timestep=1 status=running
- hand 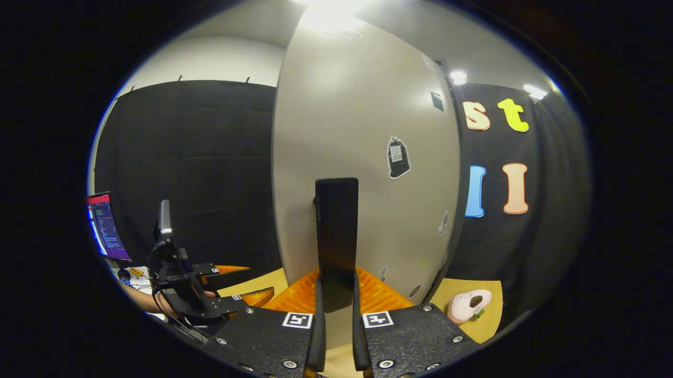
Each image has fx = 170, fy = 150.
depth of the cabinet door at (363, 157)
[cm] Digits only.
14.2
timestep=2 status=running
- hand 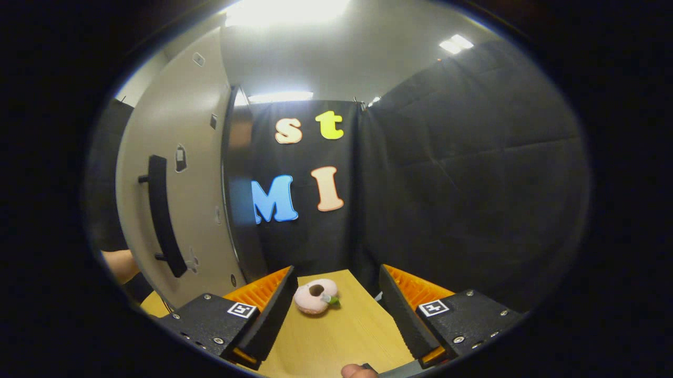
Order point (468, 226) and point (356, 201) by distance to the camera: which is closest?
point (468, 226)
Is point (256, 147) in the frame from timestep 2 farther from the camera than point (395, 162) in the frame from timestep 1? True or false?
True.
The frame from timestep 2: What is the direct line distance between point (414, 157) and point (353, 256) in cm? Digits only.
77.7
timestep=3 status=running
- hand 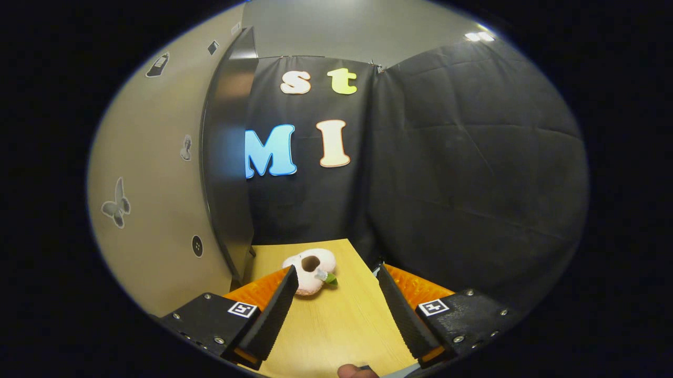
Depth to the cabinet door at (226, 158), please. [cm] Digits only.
35.8
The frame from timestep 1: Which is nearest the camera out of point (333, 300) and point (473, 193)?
point (333, 300)
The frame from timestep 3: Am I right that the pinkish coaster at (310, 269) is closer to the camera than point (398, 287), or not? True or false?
False.
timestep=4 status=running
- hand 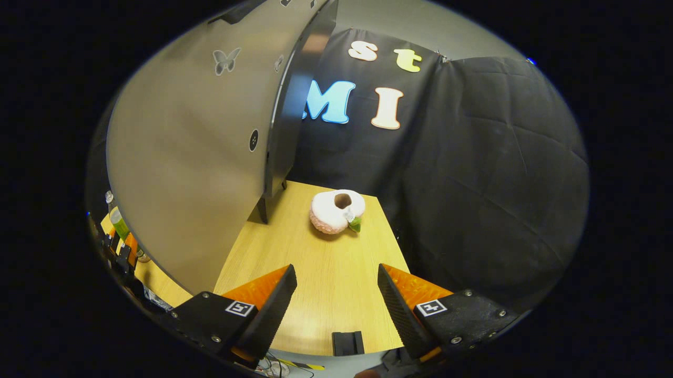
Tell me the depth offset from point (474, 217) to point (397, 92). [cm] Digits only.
26.3
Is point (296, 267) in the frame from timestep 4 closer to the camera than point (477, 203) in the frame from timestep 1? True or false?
True.
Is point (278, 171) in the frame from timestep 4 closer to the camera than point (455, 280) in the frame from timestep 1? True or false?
True.
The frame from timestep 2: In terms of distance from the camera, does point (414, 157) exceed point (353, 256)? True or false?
False.
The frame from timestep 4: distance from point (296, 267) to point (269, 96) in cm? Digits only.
42.7
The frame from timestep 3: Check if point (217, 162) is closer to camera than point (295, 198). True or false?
True.
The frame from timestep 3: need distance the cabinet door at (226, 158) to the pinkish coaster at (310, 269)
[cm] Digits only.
40.8
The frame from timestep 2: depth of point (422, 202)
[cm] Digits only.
70.9
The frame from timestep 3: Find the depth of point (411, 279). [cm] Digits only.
10.5
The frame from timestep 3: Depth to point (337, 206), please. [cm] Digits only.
89.5
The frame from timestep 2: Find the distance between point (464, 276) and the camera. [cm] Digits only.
46.9
